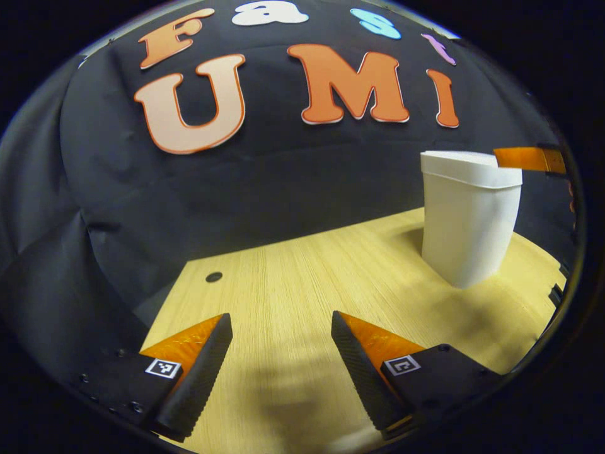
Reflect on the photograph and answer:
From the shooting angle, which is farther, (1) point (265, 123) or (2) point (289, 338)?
(1) point (265, 123)

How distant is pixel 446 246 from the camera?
0.30 meters

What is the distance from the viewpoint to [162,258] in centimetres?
53.3

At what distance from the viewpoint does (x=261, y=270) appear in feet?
1.62

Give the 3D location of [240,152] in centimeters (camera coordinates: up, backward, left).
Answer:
(21.4, -46.0, 15.2)

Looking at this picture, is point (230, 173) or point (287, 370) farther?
point (230, 173)

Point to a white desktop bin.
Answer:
(469, 217)

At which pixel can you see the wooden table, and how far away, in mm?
(280, 277), 453 mm

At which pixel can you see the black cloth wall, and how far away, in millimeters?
(255,189), 515 millimeters

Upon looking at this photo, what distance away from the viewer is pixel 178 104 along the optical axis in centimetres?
34.4

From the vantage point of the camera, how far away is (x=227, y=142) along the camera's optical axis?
1.430 feet

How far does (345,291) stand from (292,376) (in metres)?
0.21

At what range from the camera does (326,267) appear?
0.46 meters

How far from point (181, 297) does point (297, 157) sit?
508 mm

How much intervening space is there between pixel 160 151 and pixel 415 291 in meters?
0.70

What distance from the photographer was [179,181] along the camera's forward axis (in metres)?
0.46

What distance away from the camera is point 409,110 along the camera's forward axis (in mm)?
480

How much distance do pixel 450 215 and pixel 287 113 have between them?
441 mm

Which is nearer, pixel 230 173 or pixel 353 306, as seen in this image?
pixel 353 306

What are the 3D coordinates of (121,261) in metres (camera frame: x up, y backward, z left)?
(-0.124, -0.439, 0.568)
